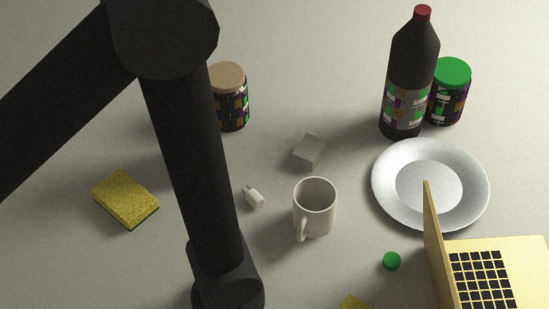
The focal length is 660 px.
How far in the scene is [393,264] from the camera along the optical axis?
117.1 centimetres

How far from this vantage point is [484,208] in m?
1.240

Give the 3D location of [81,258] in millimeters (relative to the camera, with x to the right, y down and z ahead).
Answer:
(-353, 190, 1211)

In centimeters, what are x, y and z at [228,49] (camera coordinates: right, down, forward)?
(-10.8, -24.4, 154.3)

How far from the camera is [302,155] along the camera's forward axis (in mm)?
1301

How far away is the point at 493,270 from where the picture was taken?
3.824ft

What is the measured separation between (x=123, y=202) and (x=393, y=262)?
1.674 feet

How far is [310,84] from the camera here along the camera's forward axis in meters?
1.469

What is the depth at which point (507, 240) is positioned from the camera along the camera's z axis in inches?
47.35

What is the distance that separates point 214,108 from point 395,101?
613mm

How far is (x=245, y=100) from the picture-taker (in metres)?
1.340

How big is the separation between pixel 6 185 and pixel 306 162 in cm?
72.4

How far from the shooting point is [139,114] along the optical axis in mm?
1424

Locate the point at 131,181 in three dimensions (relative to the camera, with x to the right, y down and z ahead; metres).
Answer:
(-0.275, 0.052, 1.277)

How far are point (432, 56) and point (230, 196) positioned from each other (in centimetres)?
50.9

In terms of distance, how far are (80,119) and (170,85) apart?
94 millimetres

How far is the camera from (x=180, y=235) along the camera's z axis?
1.236 meters

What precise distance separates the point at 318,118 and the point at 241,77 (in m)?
0.204
